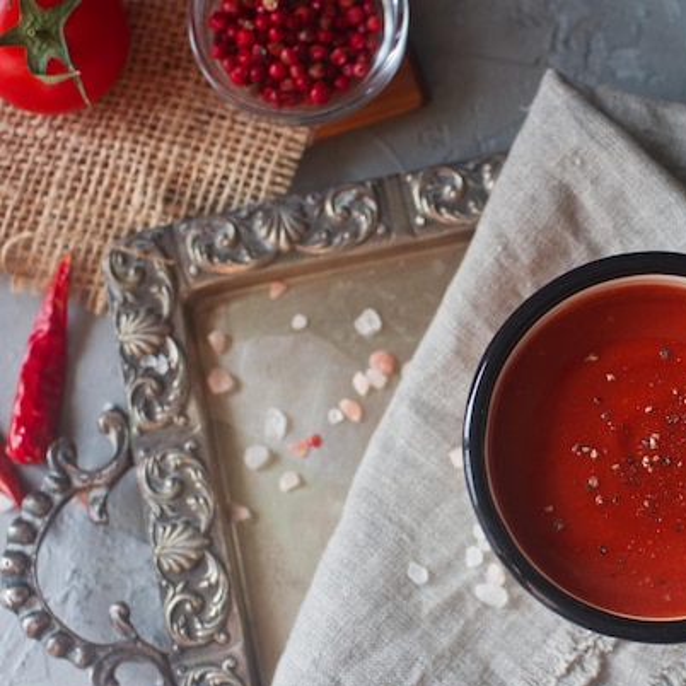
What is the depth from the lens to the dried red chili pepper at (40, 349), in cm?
41.4
